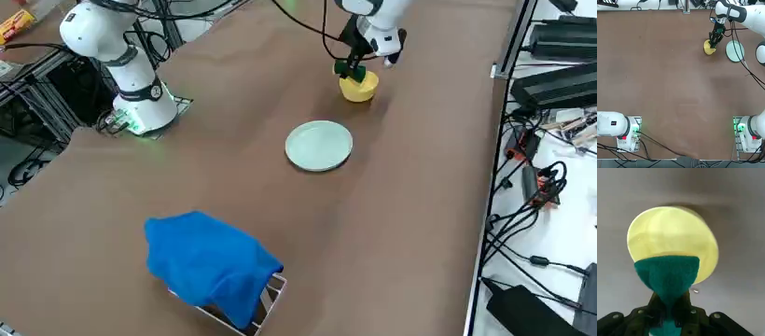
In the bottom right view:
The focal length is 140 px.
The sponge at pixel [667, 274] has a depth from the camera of 12.3 cm.
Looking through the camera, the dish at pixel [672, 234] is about 20.1 cm away.
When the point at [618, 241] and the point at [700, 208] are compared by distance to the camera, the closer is the point at [700, 208].
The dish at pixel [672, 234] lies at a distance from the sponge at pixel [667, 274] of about 9.1 cm.
